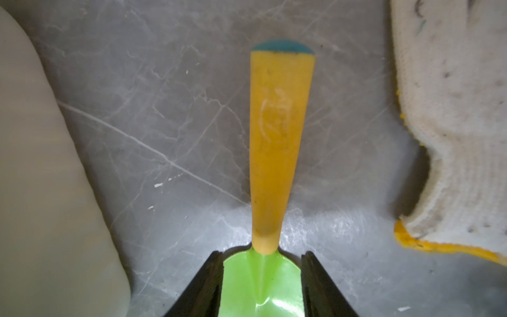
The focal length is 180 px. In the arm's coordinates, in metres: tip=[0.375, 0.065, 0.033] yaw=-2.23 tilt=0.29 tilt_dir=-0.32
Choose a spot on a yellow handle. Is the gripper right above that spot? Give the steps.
Yellow handle: at (275, 129)
Spot straight below the gripper: (261, 247)
Error right in the image ≈ 0.007 m
Error up in the image ≈ 0.065 m
Image right, in the arm's axes = (cos(yaw), sin(yaw)) = (cos(-2.23), sin(-2.23)) = (-0.612, -0.790)
Image up, in the arm's axes = (-sin(yaw), cos(yaw)) = (0.790, -0.612)
Move = error right * image right + error up * image up = 0.007 * (-0.612, -0.790) + 0.065 * (0.790, -0.612) = (0.047, -0.045) m
Target = tip + move = (0.375, 0.065) + (0.047, -0.045) = (0.422, 0.020) m
Length of the move = sqrt(0.047^2 + (-0.045)^2) = 0.065 m
Lined up (within 0.02 m)? 0.065 >= 0.02, so no
